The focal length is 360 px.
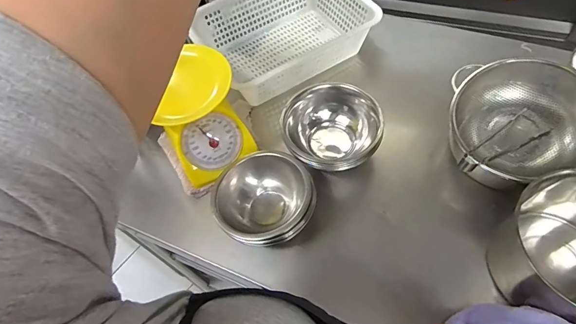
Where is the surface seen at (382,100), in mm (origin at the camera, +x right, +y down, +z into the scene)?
(210, -135, 797)

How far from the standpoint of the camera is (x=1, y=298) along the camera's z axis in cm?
11.0

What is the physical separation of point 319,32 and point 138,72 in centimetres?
81.6

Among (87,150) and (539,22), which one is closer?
(87,150)

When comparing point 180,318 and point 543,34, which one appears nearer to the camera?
point 180,318

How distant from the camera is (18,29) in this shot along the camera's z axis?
10.7 centimetres

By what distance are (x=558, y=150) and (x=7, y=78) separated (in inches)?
27.65

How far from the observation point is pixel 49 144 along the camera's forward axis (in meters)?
0.114

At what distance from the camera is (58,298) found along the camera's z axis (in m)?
0.128

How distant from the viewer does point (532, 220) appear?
0.570 m

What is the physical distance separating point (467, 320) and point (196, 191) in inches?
19.24

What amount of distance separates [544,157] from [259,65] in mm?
595

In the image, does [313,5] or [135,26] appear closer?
[135,26]

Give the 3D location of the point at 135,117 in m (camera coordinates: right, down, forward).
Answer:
(-0.058, -0.017, 0.139)

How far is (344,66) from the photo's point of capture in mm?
820

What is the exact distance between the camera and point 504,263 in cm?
51.8

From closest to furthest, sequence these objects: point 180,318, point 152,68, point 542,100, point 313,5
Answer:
point 152,68
point 180,318
point 542,100
point 313,5

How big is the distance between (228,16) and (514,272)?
29.79 inches

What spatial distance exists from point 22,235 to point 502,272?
0.593 meters

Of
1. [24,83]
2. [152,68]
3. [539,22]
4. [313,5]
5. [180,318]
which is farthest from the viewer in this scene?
[539,22]

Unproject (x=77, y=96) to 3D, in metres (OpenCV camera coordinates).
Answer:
(-0.067, -0.021, 0.117)

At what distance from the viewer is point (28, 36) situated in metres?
0.108

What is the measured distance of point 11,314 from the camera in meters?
0.113
